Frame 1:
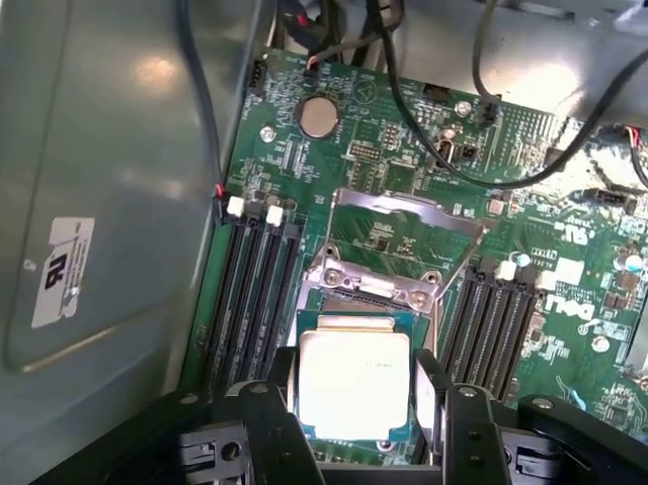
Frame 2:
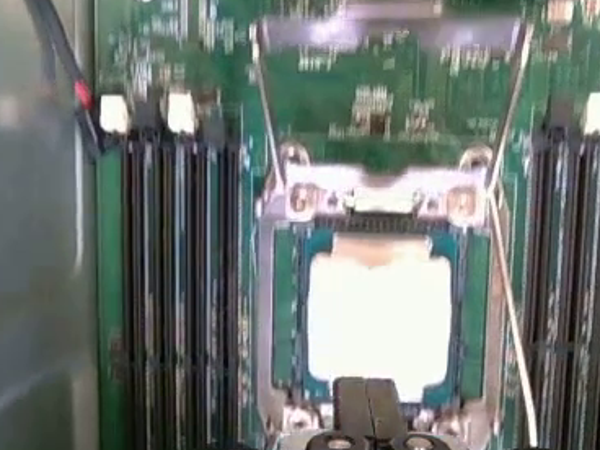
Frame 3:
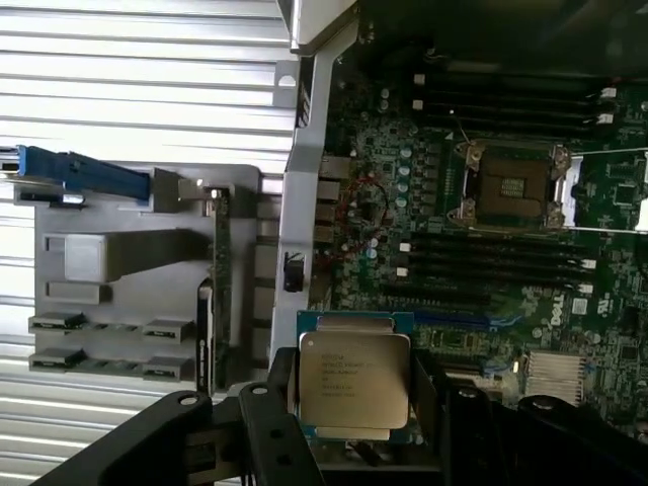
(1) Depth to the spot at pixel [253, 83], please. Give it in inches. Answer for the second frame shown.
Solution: approximately 7.8 inches
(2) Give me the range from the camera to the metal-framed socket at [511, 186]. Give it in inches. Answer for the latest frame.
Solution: approximately 13.2 inches
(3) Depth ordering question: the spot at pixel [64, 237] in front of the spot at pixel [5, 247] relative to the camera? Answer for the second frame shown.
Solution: no
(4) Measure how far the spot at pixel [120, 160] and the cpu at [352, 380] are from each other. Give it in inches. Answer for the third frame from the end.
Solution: approximately 4.2 inches
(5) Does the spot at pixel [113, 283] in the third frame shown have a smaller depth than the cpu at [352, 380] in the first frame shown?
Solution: no
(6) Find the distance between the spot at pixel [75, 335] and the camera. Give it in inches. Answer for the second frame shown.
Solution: approximately 8.1 inches
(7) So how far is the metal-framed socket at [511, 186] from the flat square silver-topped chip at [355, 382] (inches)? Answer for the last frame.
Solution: approximately 10.4 inches
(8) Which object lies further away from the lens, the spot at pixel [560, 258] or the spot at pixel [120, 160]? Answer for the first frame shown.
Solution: the spot at pixel [560, 258]
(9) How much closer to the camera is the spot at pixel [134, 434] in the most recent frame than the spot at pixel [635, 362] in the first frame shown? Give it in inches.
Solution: 4.7 inches
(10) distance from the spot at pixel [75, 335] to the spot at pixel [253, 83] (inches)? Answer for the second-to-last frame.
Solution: approximately 3.8 inches
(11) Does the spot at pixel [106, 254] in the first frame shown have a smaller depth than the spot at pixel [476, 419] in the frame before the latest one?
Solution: yes
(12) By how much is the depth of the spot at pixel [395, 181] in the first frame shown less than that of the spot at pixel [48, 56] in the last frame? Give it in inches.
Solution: 6.4 inches
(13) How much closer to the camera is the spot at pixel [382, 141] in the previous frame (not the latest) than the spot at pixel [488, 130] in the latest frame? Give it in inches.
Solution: 5.5 inches
